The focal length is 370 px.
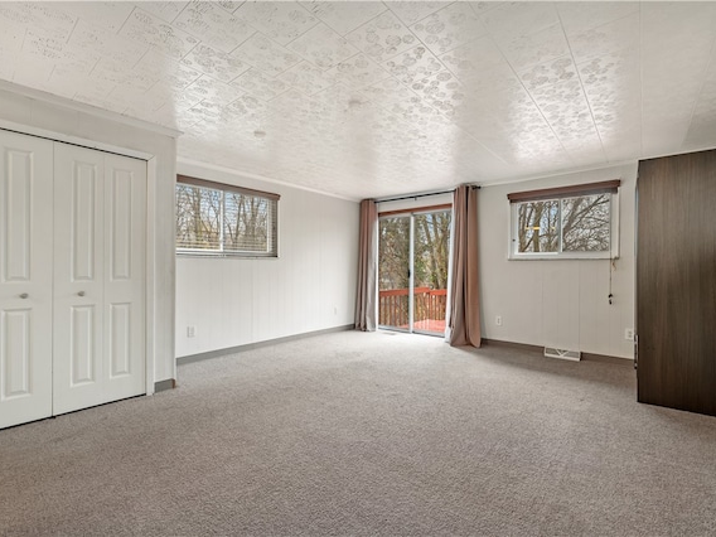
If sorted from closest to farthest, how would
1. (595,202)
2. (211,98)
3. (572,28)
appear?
(572,28)
(211,98)
(595,202)

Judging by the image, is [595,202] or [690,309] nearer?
[690,309]

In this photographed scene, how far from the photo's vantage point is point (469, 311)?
5188mm

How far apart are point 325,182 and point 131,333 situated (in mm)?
3155

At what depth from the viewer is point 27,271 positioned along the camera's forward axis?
263 centimetres

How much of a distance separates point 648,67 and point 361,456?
2.88 m

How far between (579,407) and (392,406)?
1.49 metres

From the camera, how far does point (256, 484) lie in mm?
1884

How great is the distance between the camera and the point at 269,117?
3.06 meters

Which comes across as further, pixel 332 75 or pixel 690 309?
pixel 690 309

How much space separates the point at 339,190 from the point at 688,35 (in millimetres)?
4483

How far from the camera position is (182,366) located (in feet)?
13.7

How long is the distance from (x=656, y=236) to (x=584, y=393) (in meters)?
1.47

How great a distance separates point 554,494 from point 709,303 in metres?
2.11

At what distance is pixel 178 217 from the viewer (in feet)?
14.0

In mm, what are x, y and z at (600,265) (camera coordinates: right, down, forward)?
(2916, -39, 4318)

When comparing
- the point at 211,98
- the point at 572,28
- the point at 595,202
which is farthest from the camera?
the point at 595,202

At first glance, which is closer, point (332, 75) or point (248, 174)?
point (332, 75)

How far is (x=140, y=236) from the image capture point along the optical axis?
3.19m

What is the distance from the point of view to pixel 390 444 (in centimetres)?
231

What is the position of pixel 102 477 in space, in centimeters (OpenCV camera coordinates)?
(-134, 110, 197)

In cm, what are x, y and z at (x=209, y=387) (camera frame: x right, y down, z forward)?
(-136, 110, 342)

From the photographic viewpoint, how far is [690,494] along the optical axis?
177cm
